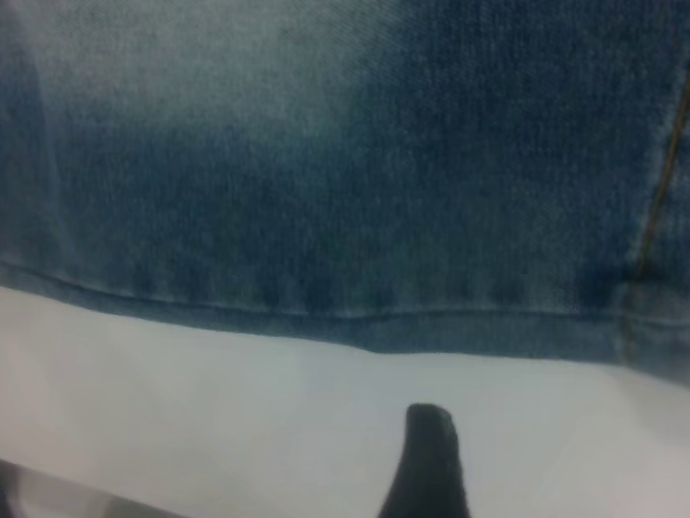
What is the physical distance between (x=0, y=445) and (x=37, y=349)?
0.066 metres

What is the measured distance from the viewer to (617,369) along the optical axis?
0.184 metres

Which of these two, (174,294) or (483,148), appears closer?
(483,148)

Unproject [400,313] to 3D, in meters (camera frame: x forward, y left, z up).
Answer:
(0.201, -0.016, -0.015)

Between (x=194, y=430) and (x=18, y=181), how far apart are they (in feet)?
0.359

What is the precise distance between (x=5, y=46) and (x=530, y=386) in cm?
19.9

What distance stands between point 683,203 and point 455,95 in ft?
0.184

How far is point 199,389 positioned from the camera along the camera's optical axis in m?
0.259

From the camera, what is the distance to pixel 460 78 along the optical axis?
0.556 ft

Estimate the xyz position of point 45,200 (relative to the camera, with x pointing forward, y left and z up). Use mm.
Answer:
(252, 105, 20)

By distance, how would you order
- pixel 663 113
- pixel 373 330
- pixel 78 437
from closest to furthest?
pixel 663 113, pixel 373 330, pixel 78 437

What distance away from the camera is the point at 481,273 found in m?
0.184

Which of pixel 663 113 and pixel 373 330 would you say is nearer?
pixel 663 113

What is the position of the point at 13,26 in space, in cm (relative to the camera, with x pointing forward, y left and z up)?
(23.4, 10.7, 7.5)

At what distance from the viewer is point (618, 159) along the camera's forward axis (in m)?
0.160

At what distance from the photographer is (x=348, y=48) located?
0.180 m

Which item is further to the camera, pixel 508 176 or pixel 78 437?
pixel 78 437

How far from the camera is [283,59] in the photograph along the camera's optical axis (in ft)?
0.622

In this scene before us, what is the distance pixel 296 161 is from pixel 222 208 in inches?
1.25

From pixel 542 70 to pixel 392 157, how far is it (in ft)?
0.139

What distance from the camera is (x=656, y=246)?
0.533 feet

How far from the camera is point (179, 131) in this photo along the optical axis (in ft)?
0.702

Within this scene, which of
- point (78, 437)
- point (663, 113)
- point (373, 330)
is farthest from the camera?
point (78, 437)
